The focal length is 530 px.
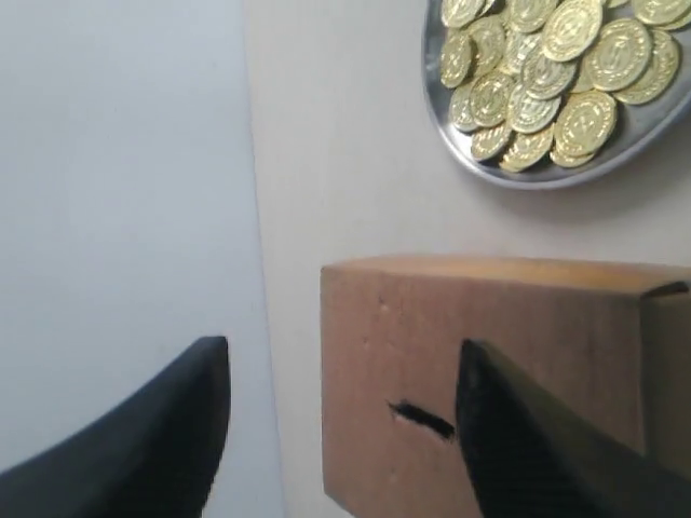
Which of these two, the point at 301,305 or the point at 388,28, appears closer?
the point at 388,28

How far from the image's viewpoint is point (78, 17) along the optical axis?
577 millimetres

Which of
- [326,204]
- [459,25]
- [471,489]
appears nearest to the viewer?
[471,489]

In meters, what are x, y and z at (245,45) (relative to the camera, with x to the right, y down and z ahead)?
(-0.125, -0.243, 0.685)

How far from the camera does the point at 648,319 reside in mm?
159

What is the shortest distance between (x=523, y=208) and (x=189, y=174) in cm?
41.5

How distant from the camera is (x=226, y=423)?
0.118m

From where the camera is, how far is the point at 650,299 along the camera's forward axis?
15.9cm

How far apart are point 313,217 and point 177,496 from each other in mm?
457

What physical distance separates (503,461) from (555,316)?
0.101 meters

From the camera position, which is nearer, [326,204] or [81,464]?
[81,464]

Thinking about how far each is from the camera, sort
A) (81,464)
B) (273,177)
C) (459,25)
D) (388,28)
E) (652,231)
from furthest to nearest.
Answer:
(273,177) → (388,28) → (459,25) → (652,231) → (81,464)

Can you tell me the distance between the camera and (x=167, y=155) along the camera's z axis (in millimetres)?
607

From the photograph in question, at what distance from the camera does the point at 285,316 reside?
1.956 ft

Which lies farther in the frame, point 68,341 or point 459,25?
point 68,341

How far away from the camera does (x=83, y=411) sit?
519 mm

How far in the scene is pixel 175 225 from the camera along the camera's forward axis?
1.966 feet

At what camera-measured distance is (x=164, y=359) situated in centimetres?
56.9

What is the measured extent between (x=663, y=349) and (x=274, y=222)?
0.493 meters

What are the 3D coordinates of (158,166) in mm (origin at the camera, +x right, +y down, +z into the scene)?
(-208, -77, 599)

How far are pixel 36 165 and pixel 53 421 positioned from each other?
24.8 centimetres

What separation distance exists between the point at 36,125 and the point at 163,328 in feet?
0.794

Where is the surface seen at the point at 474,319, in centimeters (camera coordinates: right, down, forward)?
(5.2, 3.4, 21.2)
